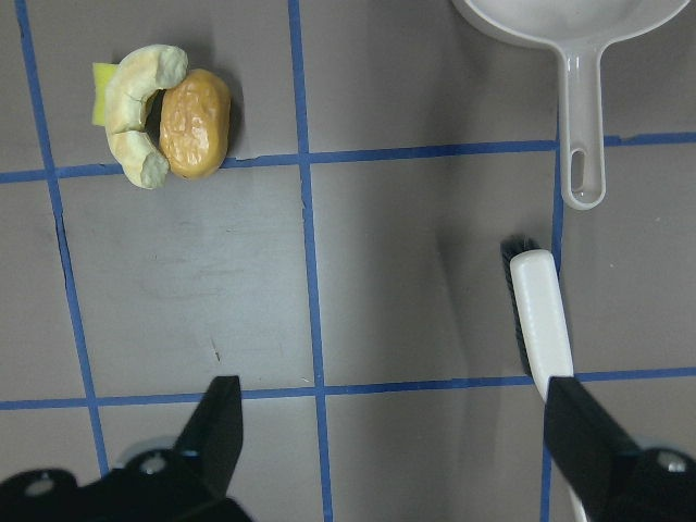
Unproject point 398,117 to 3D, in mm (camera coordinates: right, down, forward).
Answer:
(38, -130, 467)

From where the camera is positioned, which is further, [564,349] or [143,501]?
[564,349]

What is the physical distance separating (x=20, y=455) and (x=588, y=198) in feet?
2.032

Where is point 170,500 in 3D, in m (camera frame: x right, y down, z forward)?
(-0.033, 0.042, 0.089)

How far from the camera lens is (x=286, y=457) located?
0.546 meters

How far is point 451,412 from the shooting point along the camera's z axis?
1.754ft

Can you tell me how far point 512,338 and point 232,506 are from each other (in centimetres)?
46.6

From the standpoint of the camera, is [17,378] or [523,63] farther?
[17,378]

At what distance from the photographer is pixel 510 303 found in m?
0.508

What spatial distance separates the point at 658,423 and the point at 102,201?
610 mm

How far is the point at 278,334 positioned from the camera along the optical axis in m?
0.514

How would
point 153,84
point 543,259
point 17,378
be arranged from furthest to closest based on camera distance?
point 17,378, point 543,259, point 153,84

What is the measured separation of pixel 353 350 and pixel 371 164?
187mm

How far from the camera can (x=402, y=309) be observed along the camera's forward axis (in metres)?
0.509

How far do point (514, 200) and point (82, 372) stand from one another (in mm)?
468

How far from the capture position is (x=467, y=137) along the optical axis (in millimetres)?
471

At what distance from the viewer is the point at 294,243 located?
493mm

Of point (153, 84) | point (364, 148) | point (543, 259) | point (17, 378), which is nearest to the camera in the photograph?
point (153, 84)

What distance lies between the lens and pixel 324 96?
463 millimetres

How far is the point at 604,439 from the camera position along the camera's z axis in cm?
11.0

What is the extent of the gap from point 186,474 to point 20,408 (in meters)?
0.556

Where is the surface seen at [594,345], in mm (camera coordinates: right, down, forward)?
(242, 88, 518)

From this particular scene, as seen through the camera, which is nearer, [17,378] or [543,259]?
[543,259]
